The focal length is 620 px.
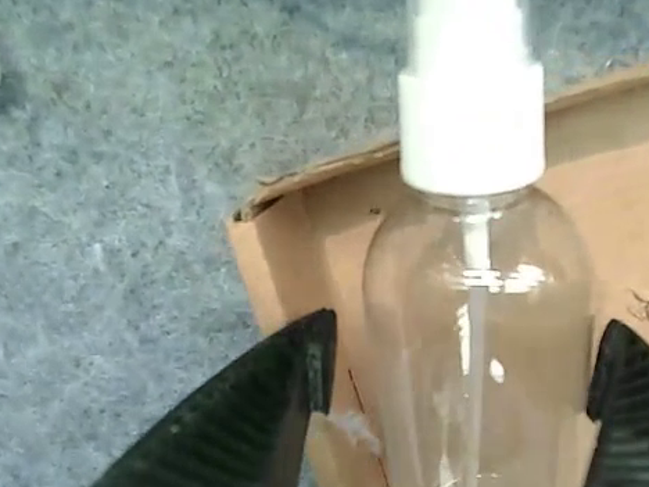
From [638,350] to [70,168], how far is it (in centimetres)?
13.1

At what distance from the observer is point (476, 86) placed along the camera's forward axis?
87mm

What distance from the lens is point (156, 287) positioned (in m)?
0.16

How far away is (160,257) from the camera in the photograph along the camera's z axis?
15.9 centimetres

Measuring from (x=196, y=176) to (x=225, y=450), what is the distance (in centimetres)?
7.7

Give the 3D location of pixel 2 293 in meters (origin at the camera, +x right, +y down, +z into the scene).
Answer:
(-0.079, 0.012, 0.164)

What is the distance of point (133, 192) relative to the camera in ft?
0.51

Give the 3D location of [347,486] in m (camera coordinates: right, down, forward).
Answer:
(0.005, 0.049, 0.130)

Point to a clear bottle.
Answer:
(481,298)

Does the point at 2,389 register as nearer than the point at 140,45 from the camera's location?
No

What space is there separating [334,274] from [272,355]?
0.146 ft

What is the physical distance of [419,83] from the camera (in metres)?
0.09

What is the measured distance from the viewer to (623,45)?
0.455ft

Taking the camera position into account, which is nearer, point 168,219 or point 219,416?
point 219,416

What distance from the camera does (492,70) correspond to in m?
0.09

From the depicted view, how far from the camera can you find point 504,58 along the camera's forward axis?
86 millimetres

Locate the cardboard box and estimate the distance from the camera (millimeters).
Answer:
(291, 244), 133 millimeters

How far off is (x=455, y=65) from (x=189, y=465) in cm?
6.7

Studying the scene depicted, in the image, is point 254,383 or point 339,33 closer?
point 254,383
